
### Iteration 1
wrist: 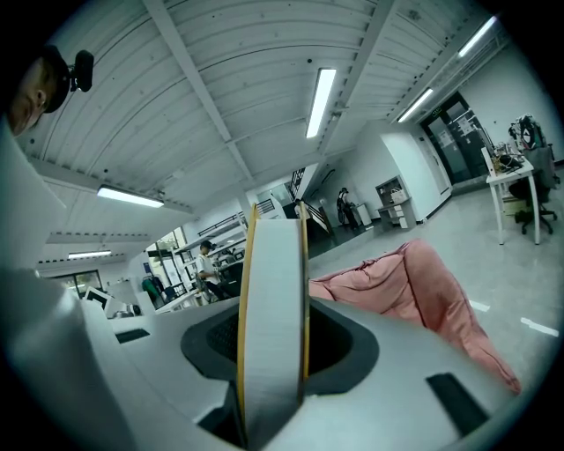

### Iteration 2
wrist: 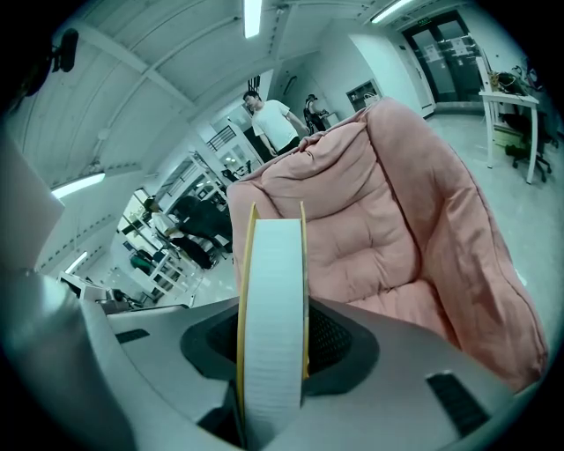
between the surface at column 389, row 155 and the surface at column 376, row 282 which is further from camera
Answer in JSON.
{"answer": "surface at column 376, row 282"}
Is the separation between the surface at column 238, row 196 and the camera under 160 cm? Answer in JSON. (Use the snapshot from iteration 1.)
{"answer": false}
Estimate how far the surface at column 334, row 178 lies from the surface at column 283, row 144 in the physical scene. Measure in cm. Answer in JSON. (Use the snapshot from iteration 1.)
{"answer_cm": 294}
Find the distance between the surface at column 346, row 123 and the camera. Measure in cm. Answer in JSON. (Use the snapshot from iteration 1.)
{"answer_cm": 234}
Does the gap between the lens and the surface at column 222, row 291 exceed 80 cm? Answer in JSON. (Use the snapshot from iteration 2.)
{"answer": true}
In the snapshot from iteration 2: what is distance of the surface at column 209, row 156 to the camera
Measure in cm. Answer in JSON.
{"answer_cm": 236}
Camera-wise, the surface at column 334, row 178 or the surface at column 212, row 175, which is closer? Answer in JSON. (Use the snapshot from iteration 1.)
{"answer": "surface at column 212, row 175"}
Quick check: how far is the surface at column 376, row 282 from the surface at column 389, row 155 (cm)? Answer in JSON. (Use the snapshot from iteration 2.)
{"answer_cm": 36}
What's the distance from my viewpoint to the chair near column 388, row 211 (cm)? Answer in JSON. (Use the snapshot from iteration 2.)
{"answer_cm": 30}
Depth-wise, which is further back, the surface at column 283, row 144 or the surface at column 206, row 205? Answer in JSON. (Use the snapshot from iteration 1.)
{"answer": "surface at column 206, row 205"}
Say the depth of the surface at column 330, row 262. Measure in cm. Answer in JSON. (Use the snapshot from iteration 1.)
{"answer_cm": 314}
